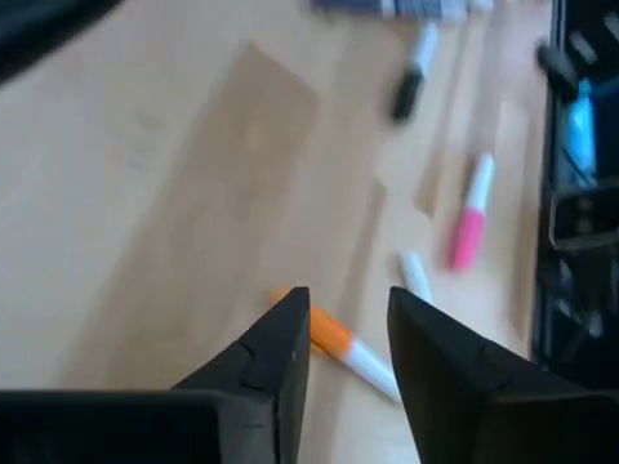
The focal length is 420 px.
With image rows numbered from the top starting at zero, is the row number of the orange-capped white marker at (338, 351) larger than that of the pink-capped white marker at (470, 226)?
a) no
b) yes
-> b)
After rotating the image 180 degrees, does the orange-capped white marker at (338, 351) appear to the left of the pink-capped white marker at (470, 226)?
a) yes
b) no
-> b)
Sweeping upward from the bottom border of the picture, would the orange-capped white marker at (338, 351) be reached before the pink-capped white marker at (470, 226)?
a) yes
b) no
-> a)
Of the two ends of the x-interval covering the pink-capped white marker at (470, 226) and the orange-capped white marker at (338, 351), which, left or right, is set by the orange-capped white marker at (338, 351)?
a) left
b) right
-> a)
